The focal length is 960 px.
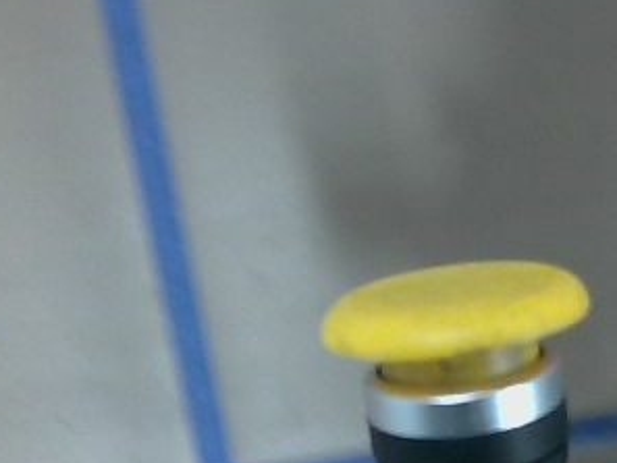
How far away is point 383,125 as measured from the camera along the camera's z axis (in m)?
0.26

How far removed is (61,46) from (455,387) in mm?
172

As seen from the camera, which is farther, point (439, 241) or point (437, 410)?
point (439, 241)

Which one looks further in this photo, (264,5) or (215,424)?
(215,424)

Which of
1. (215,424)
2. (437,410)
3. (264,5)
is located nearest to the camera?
(437,410)

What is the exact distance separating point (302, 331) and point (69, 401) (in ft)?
0.23

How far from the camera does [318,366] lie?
27.3 cm

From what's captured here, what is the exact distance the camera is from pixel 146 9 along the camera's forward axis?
260 mm

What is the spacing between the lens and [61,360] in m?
0.28

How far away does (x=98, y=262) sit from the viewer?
273 mm

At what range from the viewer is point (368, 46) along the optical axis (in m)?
0.26

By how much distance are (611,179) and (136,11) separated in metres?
0.13

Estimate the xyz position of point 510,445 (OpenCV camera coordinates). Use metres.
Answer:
(0.028, 0.029, 0.129)

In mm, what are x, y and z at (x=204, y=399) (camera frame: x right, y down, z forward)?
(-29, 48, 277)

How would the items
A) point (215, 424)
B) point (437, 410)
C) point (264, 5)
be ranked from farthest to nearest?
1. point (215, 424)
2. point (264, 5)
3. point (437, 410)

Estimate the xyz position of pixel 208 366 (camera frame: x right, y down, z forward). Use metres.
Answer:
(-0.028, 0.038, 0.275)

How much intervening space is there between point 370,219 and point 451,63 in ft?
0.15

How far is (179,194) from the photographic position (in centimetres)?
26.8

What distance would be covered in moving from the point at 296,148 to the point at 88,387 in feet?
0.30

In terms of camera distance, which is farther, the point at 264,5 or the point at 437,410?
the point at 264,5

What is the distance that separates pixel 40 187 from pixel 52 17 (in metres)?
0.04

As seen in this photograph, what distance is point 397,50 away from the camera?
0.26 meters

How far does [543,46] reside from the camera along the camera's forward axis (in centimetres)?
25.3
